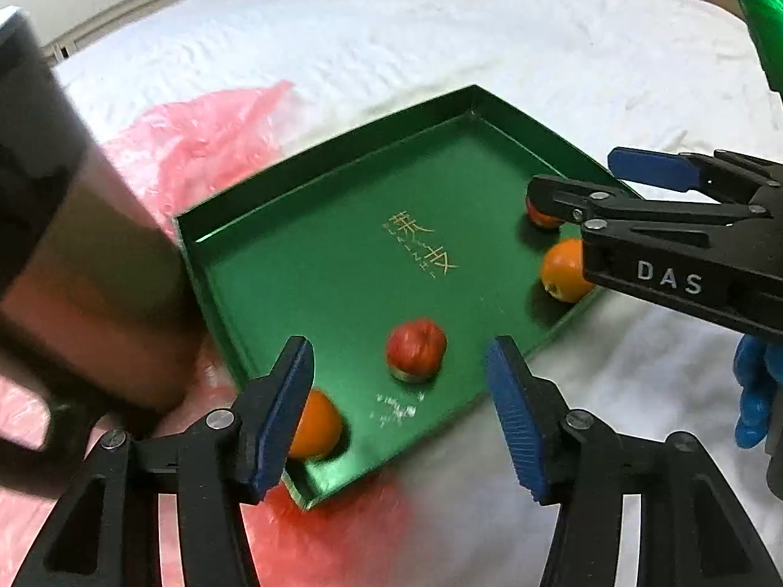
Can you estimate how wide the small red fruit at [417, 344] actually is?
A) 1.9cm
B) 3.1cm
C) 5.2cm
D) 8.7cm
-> B
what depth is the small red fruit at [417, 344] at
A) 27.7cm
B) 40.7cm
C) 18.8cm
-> C
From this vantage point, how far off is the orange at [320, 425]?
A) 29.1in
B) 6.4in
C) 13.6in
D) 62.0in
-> B
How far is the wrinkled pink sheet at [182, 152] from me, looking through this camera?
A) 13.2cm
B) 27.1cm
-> B
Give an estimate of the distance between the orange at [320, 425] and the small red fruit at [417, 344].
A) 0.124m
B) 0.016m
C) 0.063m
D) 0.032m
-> C
